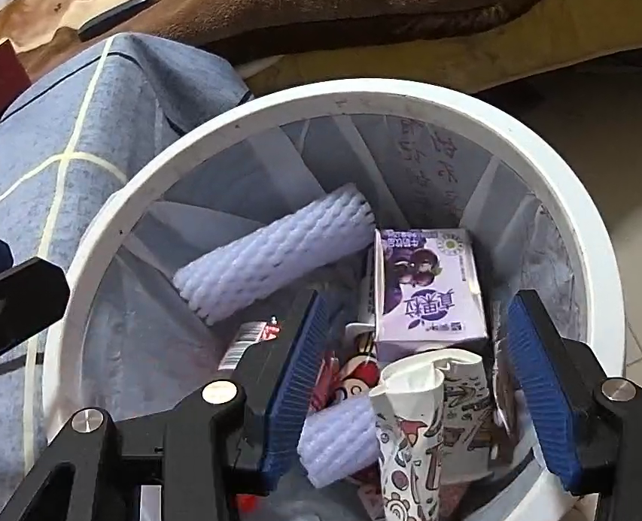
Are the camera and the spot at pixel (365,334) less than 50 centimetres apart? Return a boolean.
True

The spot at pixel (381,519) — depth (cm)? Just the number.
21.3

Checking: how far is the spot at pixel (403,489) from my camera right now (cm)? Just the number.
16.9

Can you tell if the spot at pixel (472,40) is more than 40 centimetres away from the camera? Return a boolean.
True

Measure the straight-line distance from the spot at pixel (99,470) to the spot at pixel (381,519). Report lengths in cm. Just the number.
18.8

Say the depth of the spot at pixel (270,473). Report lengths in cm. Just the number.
7.1

